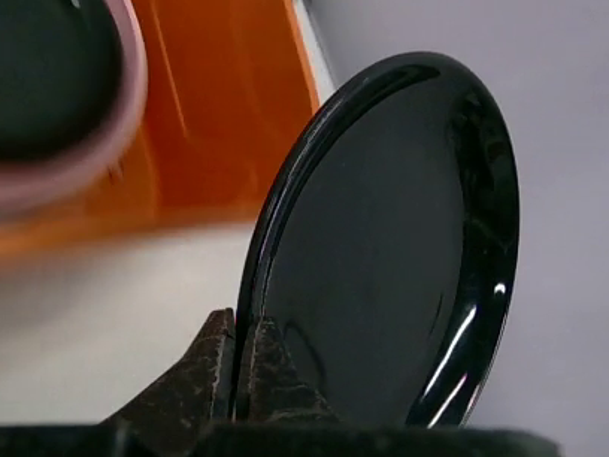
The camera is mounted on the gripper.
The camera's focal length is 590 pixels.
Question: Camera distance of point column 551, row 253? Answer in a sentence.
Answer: Point column 551, row 253 lies at roughly 24.2 inches from the camera.

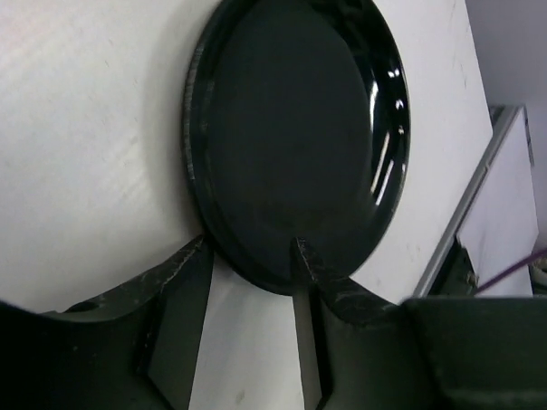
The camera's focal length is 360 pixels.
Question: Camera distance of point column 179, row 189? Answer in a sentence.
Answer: Point column 179, row 189 lies at roughly 5.5 inches from the camera.

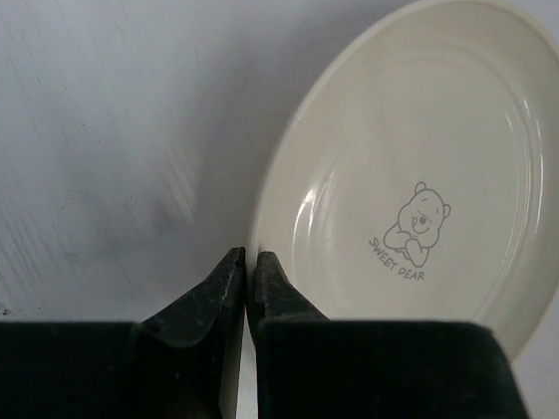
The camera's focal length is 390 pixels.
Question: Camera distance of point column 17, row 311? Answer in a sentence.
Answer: Point column 17, row 311 lies at roughly 5.3 inches from the camera.

